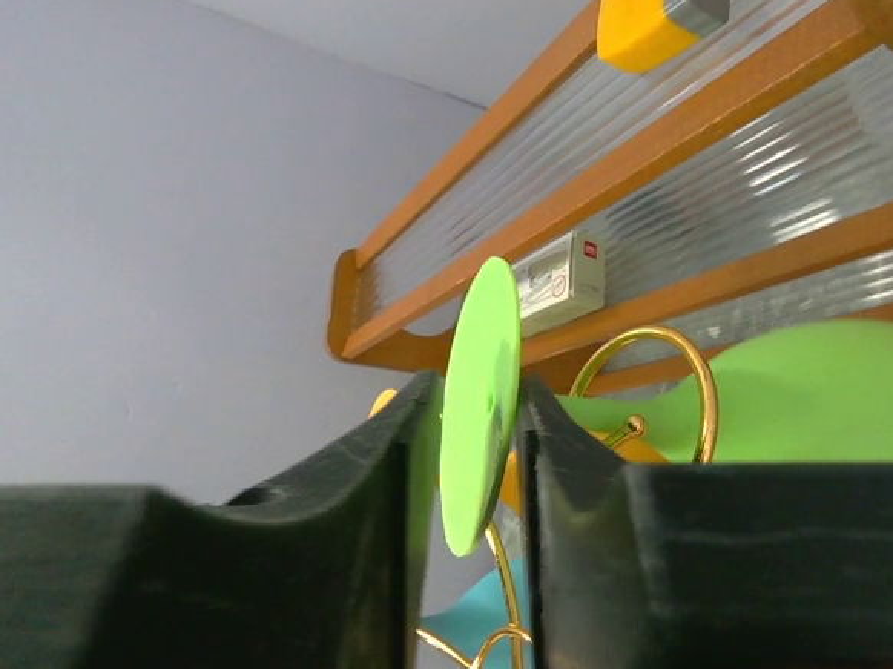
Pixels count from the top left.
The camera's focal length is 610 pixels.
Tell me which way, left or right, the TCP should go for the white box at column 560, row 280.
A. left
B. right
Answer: B
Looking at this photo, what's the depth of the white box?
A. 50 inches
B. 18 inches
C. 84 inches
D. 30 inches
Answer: B
